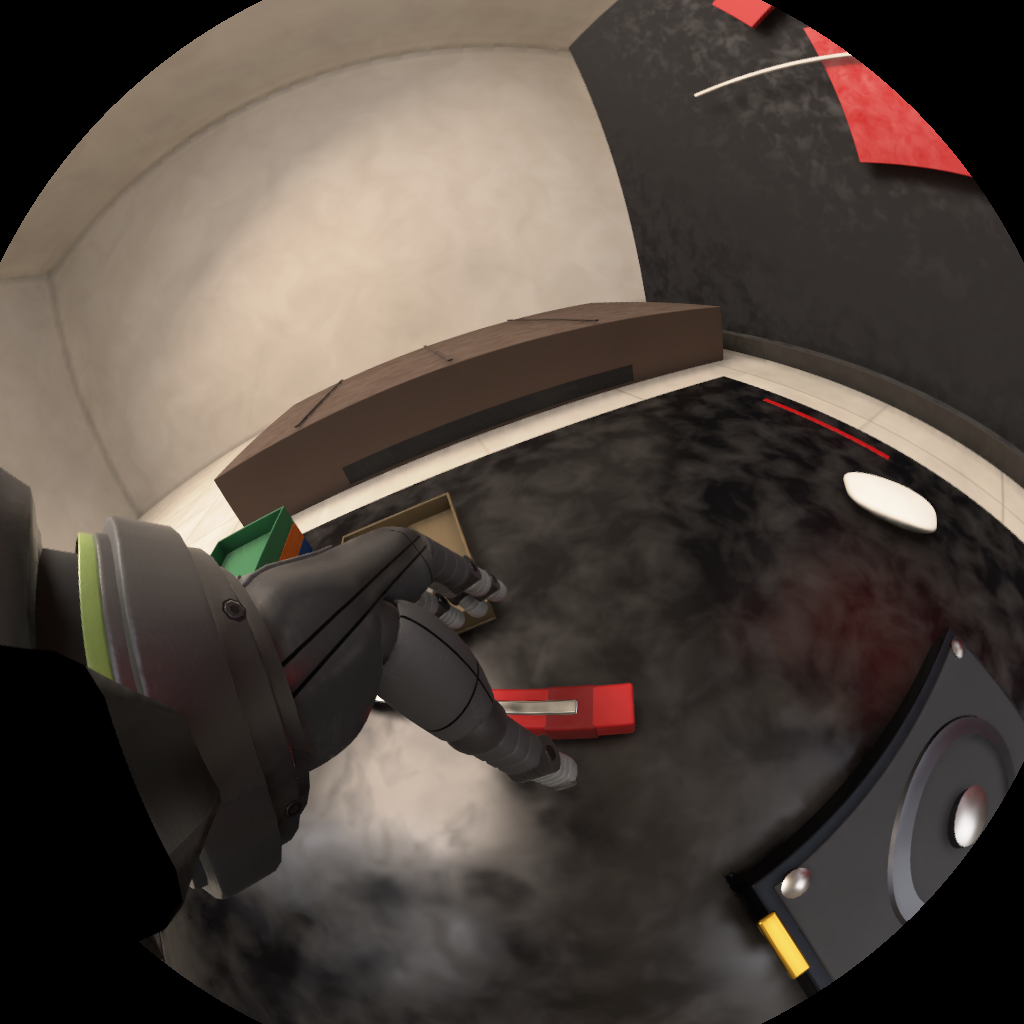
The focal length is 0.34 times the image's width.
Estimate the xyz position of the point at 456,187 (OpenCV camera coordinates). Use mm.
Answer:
(-360, -2103, 1497)

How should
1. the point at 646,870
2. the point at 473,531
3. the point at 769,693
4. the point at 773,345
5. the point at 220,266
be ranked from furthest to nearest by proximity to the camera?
1. the point at 220,266
2. the point at 773,345
3. the point at 473,531
4. the point at 769,693
5. the point at 646,870

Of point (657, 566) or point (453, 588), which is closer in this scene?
point (453, 588)

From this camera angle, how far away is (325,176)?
3.860 ft

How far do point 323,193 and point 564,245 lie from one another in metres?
1.692

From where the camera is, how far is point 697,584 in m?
0.233

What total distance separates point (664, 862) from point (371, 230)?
257.7cm

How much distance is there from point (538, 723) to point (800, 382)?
794mm

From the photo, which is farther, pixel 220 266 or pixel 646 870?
pixel 220 266

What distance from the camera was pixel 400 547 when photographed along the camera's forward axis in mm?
96

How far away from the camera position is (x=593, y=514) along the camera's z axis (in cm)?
33.2

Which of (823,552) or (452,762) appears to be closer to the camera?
(452,762)

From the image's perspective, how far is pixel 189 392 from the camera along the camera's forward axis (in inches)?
60.47

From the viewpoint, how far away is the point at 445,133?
122.9cm

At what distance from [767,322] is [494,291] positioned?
1844mm

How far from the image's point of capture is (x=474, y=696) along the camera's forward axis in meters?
0.075

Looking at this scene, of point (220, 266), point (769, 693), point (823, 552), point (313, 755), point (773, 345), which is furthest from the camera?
point (220, 266)

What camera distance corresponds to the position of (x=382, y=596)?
0.074 meters

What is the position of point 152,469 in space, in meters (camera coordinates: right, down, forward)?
(-2.828, -0.334, 1.617)

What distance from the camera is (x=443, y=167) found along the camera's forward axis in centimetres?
138.8

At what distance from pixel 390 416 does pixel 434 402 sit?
7.9cm

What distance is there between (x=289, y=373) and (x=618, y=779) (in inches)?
97.67

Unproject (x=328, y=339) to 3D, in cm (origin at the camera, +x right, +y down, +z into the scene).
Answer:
(-117.4, -110.4, 178.8)
